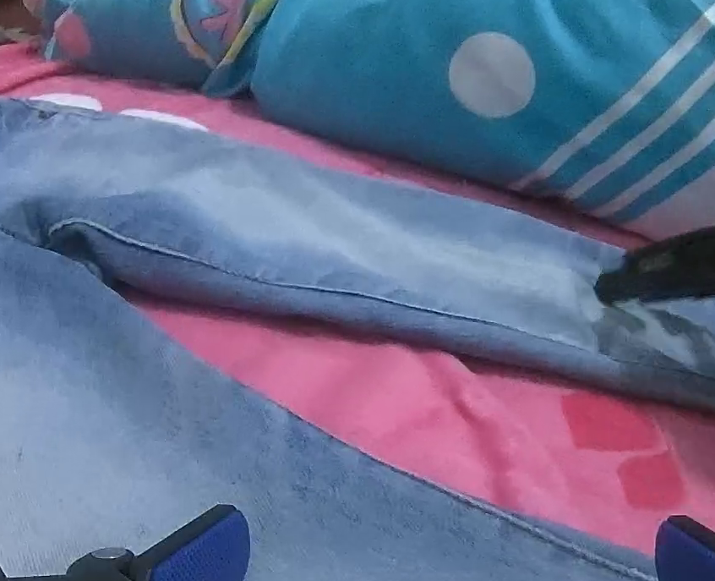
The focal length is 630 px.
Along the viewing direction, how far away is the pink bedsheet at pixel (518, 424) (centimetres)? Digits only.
21.6

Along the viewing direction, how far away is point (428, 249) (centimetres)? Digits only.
32.2

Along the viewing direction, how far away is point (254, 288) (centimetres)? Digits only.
24.2

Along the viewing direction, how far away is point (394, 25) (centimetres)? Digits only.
41.6

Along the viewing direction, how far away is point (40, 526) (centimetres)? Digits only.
12.0

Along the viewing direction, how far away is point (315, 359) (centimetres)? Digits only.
22.8

